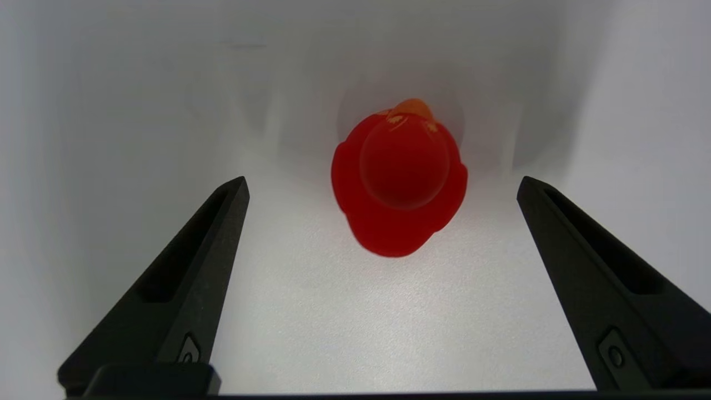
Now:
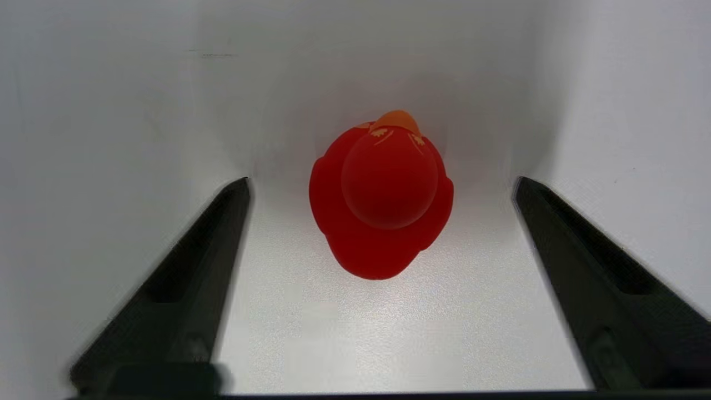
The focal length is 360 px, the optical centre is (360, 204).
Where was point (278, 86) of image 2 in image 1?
[304, 75]
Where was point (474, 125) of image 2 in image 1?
[491, 113]
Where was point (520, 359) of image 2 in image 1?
[531, 341]
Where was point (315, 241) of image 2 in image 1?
[336, 221]
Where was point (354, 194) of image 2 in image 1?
[370, 176]
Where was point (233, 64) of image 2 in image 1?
[264, 54]
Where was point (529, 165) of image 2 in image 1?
[545, 152]
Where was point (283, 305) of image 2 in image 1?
[306, 280]
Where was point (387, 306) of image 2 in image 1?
[403, 285]
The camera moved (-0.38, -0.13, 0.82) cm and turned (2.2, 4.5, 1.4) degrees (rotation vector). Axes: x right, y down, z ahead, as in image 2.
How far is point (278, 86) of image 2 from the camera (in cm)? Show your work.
In image 1: (304, 75)
Lens distortion: small
With the camera's turn undone = (304, 75) rotated by (-2.2, -4.5, -1.4) degrees = (273, 90)
Parallax in x = 273 − 278 = -5 px, too small to triangulate
Depth by eye ≈ 12.4 cm
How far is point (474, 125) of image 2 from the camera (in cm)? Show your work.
In image 1: (491, 113)
Lens distortion: small
With the camera's turn undone = (491, 113) rotated by (-2.2, -4.5, -1.4) degrees = (457, 127)
Parallax in x = 457 − 474 = -17 px
Pixels from centre = 457 − 360 = 97 px
Depth = (focal length × move right − pixels from centre × move ahead) / parallax = (360 × (-0.38) − 97 × 0.82) / (-17) = (-136.8 − 79.54) / (-17) = -216.34 / (-17) = 12.7 cm
